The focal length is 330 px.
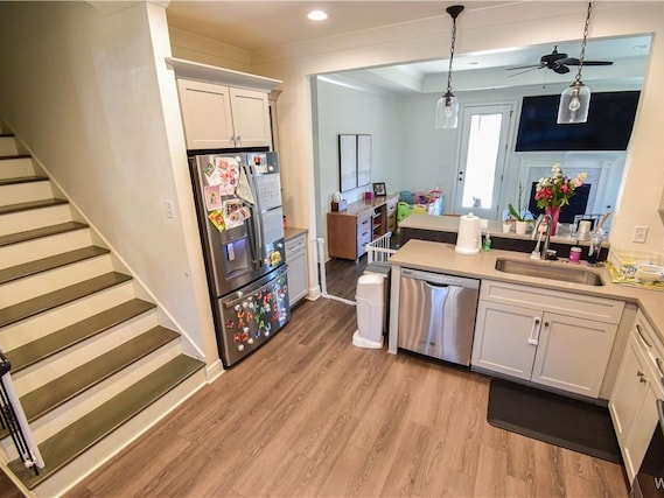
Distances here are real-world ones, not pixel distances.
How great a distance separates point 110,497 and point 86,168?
7.14 feet

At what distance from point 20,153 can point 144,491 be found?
2.87 metres

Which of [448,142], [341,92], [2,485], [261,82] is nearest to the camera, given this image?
[2,485]

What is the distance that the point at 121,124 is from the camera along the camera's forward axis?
218 cm

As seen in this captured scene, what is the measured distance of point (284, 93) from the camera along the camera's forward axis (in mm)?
3244

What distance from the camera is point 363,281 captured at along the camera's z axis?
2.80 m

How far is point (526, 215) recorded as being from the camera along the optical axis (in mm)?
4561

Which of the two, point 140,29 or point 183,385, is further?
point 183,385

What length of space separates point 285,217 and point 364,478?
2537 mm

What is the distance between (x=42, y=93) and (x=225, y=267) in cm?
188

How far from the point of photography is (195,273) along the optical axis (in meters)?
2.31

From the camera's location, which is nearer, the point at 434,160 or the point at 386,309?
the point at 386,309

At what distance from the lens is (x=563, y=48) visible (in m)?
4.02

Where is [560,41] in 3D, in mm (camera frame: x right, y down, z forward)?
(1469, -1334, 2127)

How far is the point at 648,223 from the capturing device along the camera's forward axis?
7.06ft

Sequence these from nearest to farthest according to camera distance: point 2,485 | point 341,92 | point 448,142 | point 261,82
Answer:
point 2,485 → point 261,82 → point 341,92 → point 448,142

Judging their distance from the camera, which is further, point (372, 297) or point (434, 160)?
point (434, 160)

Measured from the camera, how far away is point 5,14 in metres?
2.43

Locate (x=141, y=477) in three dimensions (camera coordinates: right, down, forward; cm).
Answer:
(-105, 126, 185)

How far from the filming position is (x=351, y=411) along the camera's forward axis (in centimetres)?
225

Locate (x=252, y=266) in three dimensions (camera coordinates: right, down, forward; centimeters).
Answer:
(-63, 14, 265)

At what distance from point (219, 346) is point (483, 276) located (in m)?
2.02

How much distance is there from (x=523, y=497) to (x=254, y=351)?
2.07 m
